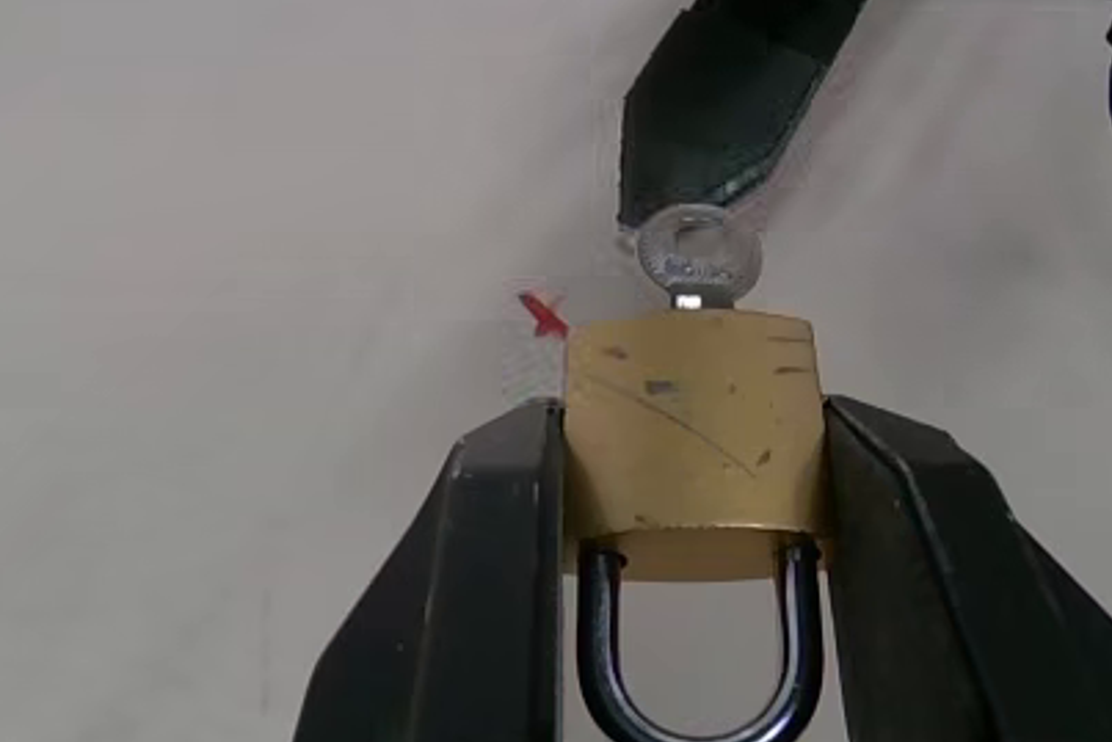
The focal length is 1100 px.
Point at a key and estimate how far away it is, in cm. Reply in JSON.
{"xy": [685, 255], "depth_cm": 11.9}
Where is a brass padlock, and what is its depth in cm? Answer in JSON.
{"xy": [691, 437], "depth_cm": 9.5}
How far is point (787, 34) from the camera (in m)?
0.217
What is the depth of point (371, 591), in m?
0.074
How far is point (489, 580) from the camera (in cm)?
7.1
